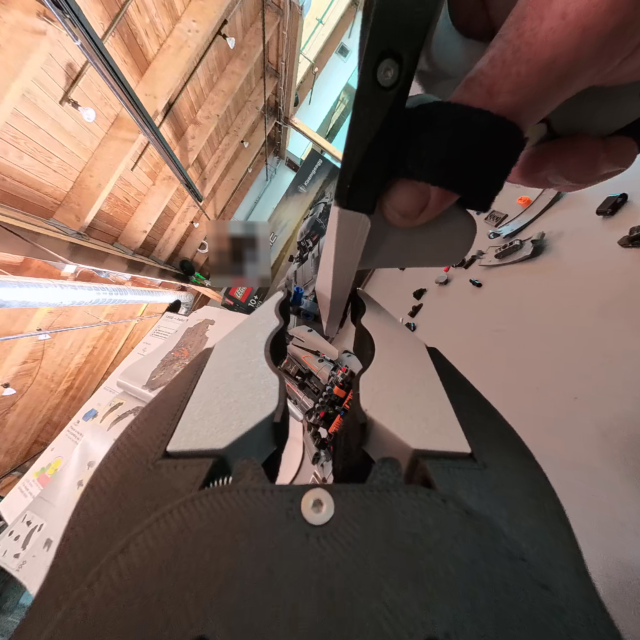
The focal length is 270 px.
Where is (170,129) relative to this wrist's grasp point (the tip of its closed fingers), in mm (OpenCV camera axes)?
(-2149, -2718, 3707)

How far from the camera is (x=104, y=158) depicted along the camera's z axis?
2.977 metres

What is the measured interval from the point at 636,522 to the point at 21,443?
6664 millimetres

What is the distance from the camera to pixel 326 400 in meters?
0.309

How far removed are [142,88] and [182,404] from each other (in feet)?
14.265

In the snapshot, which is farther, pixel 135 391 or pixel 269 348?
pixel 135 391

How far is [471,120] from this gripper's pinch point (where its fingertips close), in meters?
0.096

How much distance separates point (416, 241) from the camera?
0.355 ft

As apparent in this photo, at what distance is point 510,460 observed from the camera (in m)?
0.060

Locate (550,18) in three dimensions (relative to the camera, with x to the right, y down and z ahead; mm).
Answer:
(56, -74, 66)

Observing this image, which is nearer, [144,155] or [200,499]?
[200,499]

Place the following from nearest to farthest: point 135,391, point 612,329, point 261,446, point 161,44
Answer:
point 261,446 → point 612,329 → point 135,391 → point 161,44

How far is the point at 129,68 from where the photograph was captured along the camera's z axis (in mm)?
2785

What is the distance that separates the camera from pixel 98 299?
308.8cm

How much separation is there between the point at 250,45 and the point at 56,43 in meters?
3.216

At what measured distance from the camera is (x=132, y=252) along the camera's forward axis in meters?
4.232

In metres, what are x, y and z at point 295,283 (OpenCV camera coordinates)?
(-0.057, -0.084, 0.621)

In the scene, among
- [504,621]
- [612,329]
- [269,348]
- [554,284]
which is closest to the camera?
[504,621]

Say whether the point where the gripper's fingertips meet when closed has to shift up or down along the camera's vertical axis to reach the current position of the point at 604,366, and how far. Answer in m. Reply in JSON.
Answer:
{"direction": "down", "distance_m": 0.040}

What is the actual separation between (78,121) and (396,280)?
377.9cm

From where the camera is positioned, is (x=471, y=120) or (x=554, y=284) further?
(x=554, y=284)

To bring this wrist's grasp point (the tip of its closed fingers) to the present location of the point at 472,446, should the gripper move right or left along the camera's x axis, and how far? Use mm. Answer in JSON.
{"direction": "right", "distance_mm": 36}

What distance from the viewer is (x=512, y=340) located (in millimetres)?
201

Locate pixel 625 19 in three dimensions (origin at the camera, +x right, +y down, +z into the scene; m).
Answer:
(0.070, -0.069, 0.062)

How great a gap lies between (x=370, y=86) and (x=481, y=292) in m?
0.236

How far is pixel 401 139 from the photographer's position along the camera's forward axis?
0.085 metres

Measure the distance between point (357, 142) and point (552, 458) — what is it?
179mm
